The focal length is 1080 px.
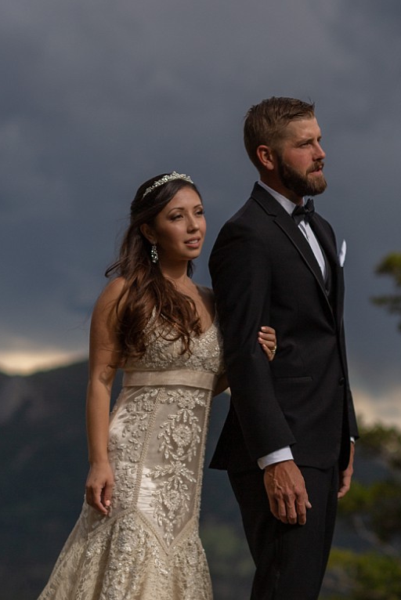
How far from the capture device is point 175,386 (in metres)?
4.32

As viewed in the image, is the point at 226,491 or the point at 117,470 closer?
the point at 117,470

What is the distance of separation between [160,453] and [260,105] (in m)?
1.46

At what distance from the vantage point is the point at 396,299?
47.3 feet

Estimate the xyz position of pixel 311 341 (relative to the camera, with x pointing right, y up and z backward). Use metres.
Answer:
(0.44, -0.16, -4.28)

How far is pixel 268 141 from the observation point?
4386mm

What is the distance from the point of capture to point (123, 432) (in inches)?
170

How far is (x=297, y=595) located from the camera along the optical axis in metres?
3.99

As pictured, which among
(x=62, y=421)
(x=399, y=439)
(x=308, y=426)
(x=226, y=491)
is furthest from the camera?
(x=62, y=421)

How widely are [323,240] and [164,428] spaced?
103 cm

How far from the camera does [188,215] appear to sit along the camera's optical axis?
4.35 meters

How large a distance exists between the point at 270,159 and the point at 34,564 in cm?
5795

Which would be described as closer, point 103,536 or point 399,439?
point 103,536

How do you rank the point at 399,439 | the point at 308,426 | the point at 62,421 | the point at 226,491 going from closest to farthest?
the point at 308,426, the point at 399,439, the point at 226,491, the point at 62,421

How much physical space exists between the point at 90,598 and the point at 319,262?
163 centimetres

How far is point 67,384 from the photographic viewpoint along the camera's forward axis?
71.0m

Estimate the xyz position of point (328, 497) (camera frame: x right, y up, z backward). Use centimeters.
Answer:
(50, -78, -422)

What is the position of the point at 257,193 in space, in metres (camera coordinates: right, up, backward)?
(0.23, 0.43, -4.44)

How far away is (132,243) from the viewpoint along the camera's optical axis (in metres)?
4.43

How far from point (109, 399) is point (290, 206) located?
1072 millimetres

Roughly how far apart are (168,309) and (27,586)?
2137 inches

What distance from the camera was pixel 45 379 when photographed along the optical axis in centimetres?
7300

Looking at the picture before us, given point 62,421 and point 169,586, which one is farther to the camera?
point 62,421
